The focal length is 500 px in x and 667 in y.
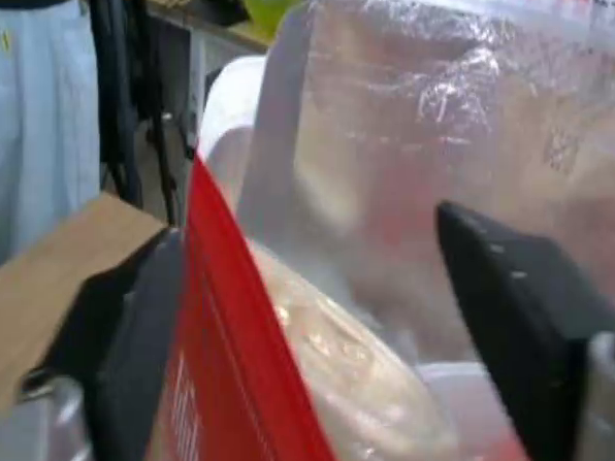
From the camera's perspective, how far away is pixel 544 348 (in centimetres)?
8.8

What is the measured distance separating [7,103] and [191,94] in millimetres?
771

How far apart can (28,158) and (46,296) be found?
310 millimetres

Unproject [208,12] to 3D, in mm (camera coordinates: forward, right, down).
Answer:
(1348, -273, -447)

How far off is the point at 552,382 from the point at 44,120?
77.6cm

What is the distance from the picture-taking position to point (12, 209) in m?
0.735

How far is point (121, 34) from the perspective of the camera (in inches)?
33.81

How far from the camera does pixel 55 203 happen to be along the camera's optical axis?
775 mm

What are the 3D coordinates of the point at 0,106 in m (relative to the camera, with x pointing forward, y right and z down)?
(0.665, -0.431, -0.130)

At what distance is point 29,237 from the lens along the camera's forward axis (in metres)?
0.761

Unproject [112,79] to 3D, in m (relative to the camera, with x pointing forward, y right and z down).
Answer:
(0.878, -0.353, -0.204)

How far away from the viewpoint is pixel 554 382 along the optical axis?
0.283 ft

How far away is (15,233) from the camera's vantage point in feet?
2.467

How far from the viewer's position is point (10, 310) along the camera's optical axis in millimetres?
460

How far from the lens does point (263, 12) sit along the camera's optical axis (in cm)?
135.1
